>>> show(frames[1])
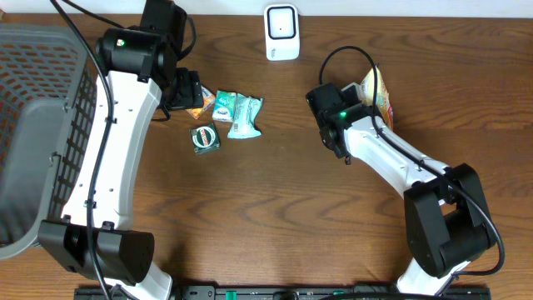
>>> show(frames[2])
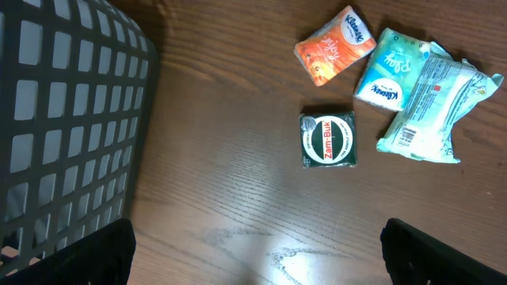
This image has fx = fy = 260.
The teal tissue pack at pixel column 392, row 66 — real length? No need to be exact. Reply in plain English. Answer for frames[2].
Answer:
Looks like 0.07 m.
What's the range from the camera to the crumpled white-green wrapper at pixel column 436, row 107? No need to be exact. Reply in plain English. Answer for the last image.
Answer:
It's roughly 0.26 m from the lens.
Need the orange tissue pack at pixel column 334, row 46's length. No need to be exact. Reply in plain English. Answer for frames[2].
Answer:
Around 0.08 m long.
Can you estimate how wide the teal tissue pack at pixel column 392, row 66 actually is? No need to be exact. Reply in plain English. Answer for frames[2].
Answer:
About 0.05 m.
